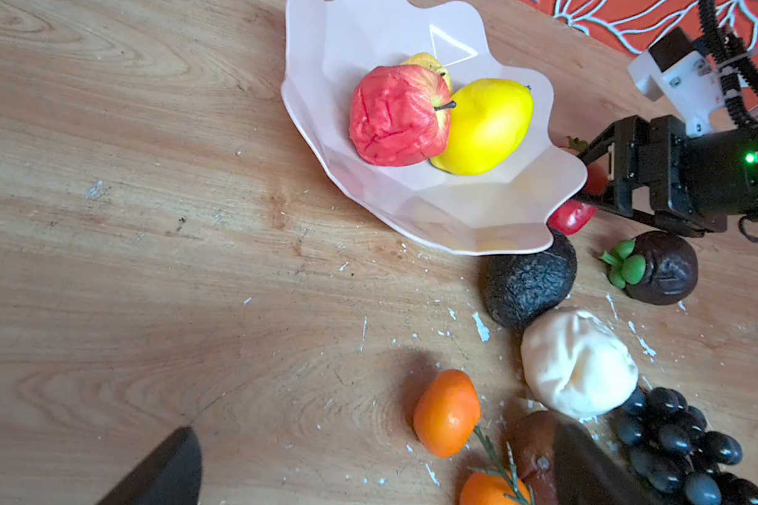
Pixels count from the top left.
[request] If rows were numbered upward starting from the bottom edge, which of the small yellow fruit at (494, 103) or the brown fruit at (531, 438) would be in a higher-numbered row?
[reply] the small yellow fruit
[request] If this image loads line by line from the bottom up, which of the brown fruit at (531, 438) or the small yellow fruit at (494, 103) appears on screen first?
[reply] the brown fruit
